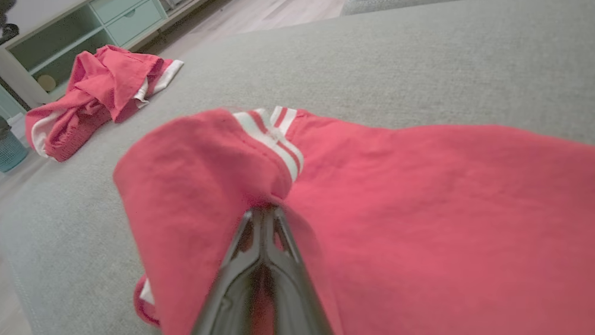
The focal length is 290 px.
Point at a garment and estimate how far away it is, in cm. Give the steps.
Location: (118, 76)
Endpoints: (28, 140), (147, 54)
Apparent span = sqrt((147 - 28)^2 + (140 - 54)^2) = 147 px
Actual span ≈ 19.5 cm
Depth = focal length * actual span / apparent span = 290 * 19.5 / 147 = 38.5 cm
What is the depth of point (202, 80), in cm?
36.4
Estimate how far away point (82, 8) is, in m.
1.796
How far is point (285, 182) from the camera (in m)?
0.108
